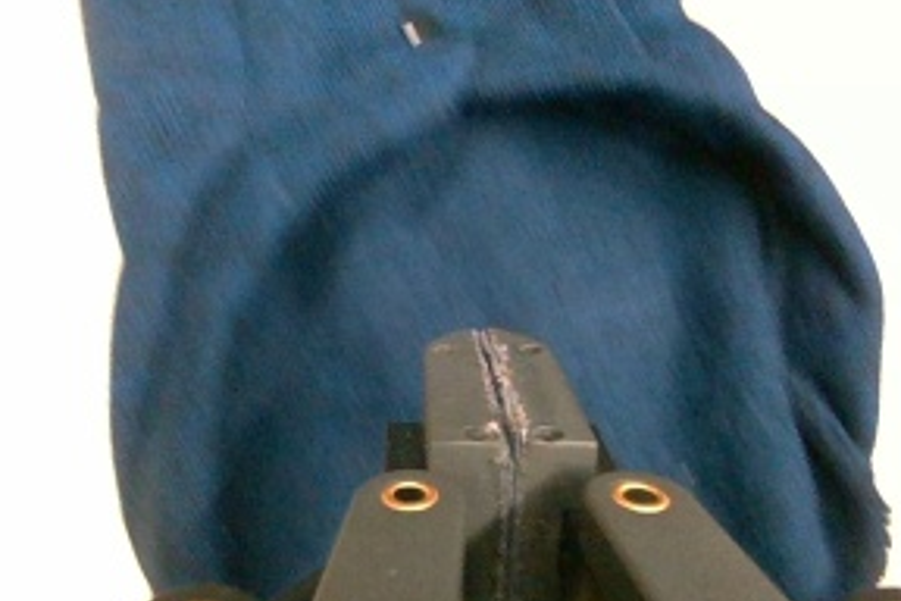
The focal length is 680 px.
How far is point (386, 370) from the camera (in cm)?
17.1
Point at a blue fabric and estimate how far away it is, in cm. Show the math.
Location: (530, 176)
Opposite edges: (120, 291), (877, 291)
Span in pixels = 877 - 120 = 757 px
Real span ≈ 20.0 cm
Depth = focal length * real span / span in pixels = 680 * 20.0 / 757 = 18.0 cm
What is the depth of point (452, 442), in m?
0.08
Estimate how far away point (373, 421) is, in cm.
16.6
